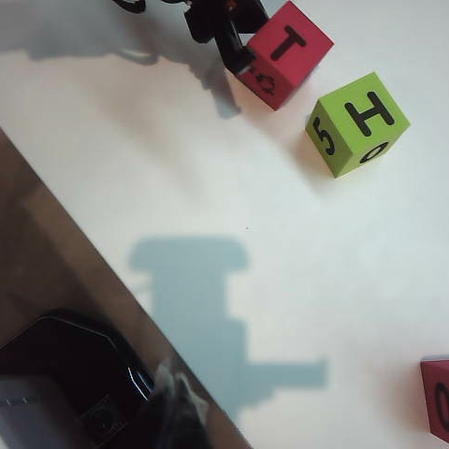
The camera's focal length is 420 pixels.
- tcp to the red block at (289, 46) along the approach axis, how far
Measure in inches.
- 12 inches
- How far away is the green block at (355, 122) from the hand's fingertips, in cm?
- 27 centimetres
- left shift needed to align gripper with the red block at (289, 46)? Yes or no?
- no
